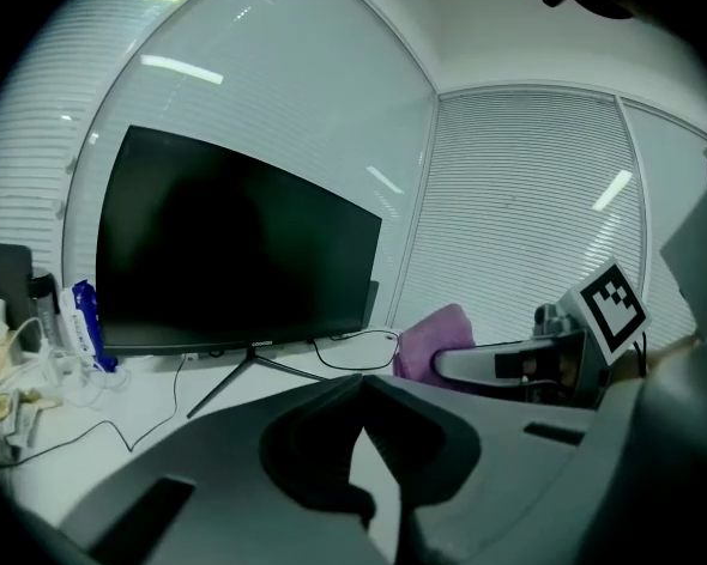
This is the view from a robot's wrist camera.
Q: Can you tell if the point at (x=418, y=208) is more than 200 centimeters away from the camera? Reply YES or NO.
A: NO
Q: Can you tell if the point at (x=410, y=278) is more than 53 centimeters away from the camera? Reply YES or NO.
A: YES
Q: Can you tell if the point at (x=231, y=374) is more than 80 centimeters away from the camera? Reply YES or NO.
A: NO
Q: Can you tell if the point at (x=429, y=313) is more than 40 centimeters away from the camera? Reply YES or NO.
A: YES
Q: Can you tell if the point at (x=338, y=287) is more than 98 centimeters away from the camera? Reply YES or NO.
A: NO
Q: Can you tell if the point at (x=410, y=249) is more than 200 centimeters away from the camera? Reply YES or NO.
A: NO
